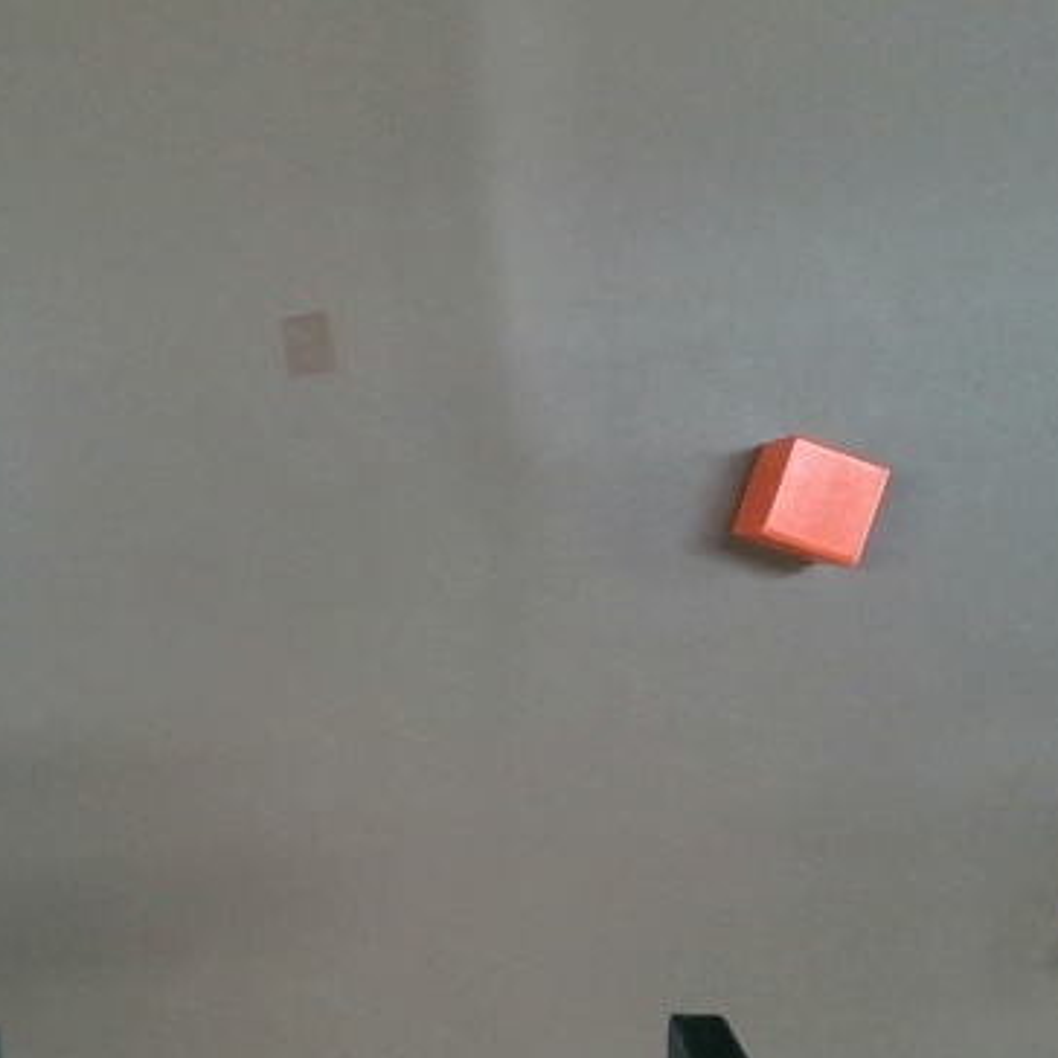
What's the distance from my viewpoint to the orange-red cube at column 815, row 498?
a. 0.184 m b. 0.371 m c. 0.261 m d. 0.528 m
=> d
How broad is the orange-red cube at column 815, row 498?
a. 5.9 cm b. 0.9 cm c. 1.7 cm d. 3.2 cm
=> a
